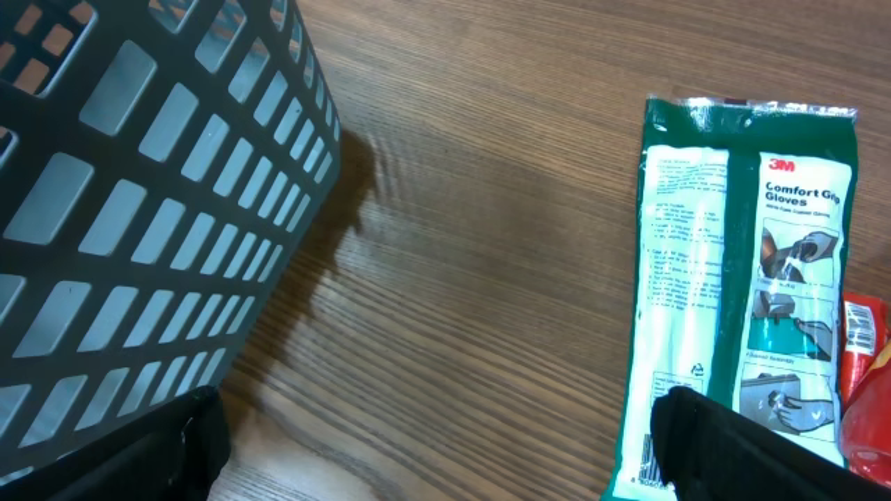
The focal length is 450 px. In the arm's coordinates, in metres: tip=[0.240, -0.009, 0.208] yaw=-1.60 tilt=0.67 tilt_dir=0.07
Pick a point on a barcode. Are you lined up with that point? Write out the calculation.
Barcode: pixel (861, 326)
Spot straight below the gripper: (469, 368)
Offset right in the picture ≈ 0.248 m
Offset up in the picture ≈ 0.028 m
Picture right, in the arm's axes = (cos(yaw), sin(yaw)) = (cos(-1.60), sin(-1.60)) = (-0.029, -1.000)
Picture up, in the arm's axes = (-sin(yaw), cos(yaw)) = (1.000, -0.029)
Move = offset right × picture right + offset up × picture up = 0.248 × (-0.029, -1.000) + 0.028 × (1.000, -0.029) = (0.021, -0.249) m
Goal = tip + move = (0.240, -0.009) + (0.021, -0.249) = (0.261, -0.258) m
Distance to move = √(0.021² + (-0.249)²) = 0.250 m
Lined up (within 0.02 m)? 0.250 ≥ 0.02, so no
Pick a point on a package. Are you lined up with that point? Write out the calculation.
Package: pixel (746, 174)
Spot straight below the gripper: (469, 368)
Offset right in the picture ≈ 0.188 m
Offset up in the picture ≈ 0.129 m
Picture right, in the arm's axes = (cos(yaw), sin(yaw)) = (cos(-1.60), sin(-1.60)) = (-0.029, -1.000)
Picture up, in the arm's axes = (-sin(yaw), cos(yaw)) = (1.000, -0.029)
Move = offset right × picture right + offset up × picture up = 0.188 × (-0.029, -1.000) + 0.129 × (1.000, -0.029) = (0.124, -0.192) m
Goal = tip + move = (0.240, -0.009) + (0.124, -0.192) = (0.364, -0.201) m
Distance to move = √(0.124² + (-0.192)²) = 0.229 m
Lined up (within 0.02 m)? 0.229 ≥ 0.02, so no
